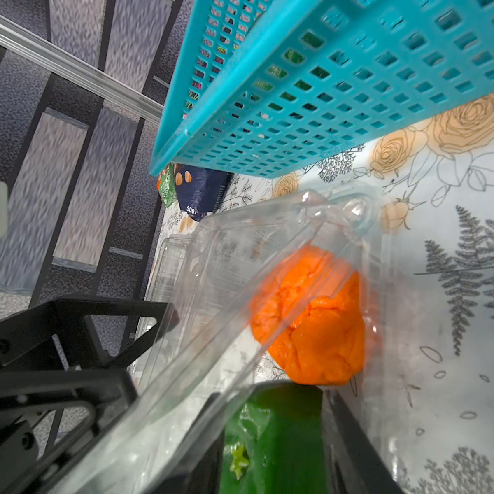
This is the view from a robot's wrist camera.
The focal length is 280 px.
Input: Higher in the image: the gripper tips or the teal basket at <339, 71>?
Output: the teal basket at <339, 71>
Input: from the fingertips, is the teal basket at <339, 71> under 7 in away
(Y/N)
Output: Y
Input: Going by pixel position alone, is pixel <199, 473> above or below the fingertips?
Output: below
